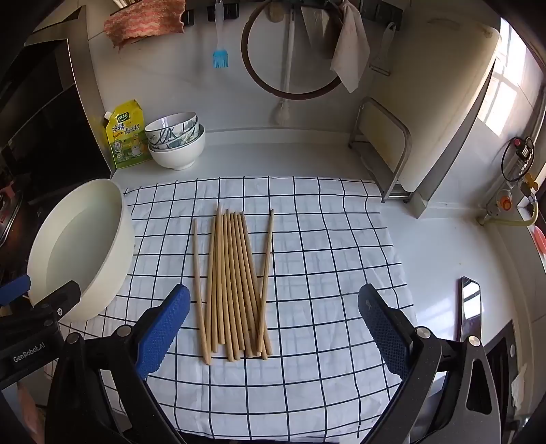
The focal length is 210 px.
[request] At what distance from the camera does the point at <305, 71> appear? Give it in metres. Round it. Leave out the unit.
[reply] 0.36
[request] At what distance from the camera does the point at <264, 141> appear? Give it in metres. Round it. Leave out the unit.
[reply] 0.51
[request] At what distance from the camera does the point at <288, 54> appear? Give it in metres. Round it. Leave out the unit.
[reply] 0.33
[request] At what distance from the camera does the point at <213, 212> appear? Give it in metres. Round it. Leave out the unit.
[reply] 0.37
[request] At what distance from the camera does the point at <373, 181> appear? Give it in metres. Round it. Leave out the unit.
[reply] 0.39
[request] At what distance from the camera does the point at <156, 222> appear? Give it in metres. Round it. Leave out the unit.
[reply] 0.35
